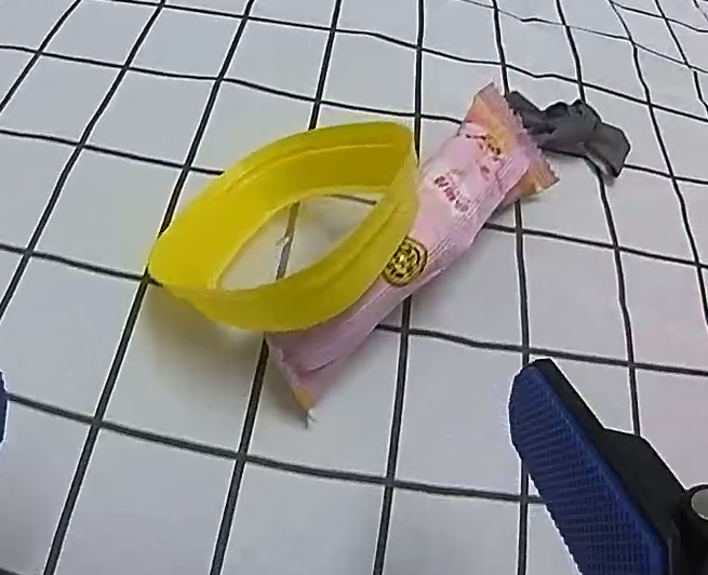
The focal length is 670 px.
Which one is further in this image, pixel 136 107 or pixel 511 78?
pixel 511 78

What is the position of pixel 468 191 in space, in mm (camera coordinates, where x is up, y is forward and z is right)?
(27, 190, 34)

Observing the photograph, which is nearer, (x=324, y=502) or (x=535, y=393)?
(x=535, y=393)

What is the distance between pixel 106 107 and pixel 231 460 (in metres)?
0.14

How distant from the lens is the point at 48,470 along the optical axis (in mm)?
153

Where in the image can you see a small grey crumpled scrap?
[578, 134]

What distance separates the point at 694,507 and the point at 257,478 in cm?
11.4

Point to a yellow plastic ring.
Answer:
(303, 307)

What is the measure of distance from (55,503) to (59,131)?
0.13m

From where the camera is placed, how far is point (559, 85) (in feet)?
0.92

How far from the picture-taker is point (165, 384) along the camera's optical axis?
17.4 cm

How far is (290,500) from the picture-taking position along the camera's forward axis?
163 mm

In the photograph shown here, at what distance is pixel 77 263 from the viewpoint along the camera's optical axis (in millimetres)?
188

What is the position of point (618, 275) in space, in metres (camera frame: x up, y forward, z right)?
(0.002, 0.224, 0.095)

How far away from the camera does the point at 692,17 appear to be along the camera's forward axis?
0.35 metres

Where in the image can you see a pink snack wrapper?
[459,204]

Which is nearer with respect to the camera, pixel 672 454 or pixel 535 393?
pixel 535 393

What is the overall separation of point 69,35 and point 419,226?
17.6cm

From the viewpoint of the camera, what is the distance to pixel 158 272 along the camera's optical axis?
0.556 feet

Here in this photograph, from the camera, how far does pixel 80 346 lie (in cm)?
17.4
